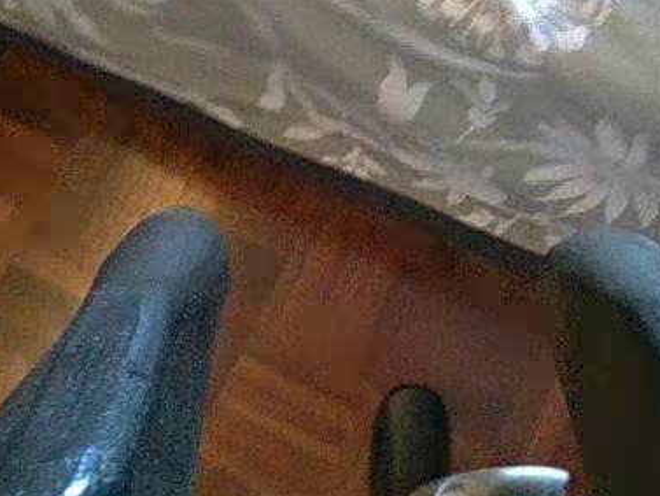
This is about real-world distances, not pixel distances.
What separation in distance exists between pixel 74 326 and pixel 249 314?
0.62 meters

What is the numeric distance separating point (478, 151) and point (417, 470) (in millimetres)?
308

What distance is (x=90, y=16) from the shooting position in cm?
44.8

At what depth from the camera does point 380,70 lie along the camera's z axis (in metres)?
0.37

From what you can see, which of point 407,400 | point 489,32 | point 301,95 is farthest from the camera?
point 407,400

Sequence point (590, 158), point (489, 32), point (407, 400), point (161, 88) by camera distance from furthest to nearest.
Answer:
point (407, 400) → point (161, 88) → point (590, 158) → point (489, 32)

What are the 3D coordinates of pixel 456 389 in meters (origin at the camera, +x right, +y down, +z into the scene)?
(0.117, 0.133, 0.670)

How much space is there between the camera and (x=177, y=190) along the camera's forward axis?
2.321 ft

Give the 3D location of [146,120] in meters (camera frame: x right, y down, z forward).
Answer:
(-0.190, -0.131, 0.719)

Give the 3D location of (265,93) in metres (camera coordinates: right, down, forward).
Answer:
(-0.043, -0.101, 0.458)

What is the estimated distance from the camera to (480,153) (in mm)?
402

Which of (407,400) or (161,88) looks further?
(407,400)

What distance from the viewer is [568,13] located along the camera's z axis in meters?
0.30

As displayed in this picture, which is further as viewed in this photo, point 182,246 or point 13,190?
point 13,190

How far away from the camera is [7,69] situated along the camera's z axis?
2.420 feet

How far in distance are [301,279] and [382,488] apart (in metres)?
0.21

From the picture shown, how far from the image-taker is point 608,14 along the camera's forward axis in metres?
0.29

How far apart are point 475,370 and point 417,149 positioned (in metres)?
0.31

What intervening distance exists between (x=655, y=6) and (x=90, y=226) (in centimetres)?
57.1

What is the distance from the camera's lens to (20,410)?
6.1 centimetres

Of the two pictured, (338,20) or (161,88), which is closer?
(338,20)

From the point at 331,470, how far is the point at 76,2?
0.46 m

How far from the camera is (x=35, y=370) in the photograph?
66 millimetres
